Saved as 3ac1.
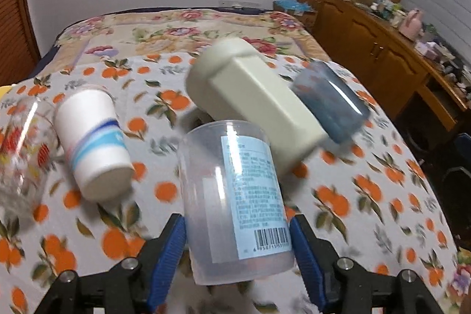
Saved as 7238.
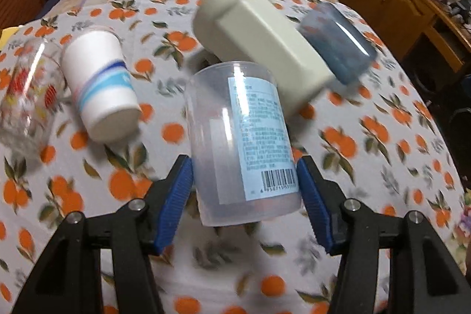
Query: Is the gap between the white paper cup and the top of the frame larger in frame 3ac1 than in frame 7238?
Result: yes
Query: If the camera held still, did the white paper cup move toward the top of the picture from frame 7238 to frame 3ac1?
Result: no
